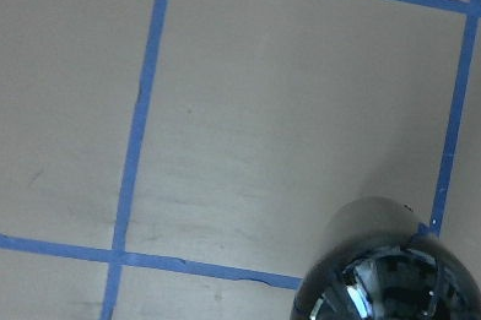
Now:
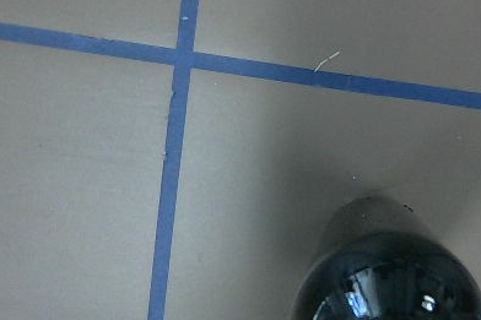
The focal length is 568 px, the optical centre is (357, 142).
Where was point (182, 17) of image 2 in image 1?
hidden
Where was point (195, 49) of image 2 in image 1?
hidden
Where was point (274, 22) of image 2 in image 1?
out of view
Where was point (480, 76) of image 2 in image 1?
out of view
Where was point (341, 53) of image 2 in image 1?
out of view
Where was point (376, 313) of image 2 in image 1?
moved
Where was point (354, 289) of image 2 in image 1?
moved
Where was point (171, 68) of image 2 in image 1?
hidden
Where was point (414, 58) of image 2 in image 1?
out of view
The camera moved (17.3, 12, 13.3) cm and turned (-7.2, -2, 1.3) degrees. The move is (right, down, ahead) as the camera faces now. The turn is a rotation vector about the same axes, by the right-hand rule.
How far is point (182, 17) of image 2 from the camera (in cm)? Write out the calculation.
Same point in image 1: hidden, so can't triangulate
Depth ≈ 33.4 cm
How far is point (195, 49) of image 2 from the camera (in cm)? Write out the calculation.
Same point in image 1: hidden, so can't triangulate
Depth ≈ 33.7 cm
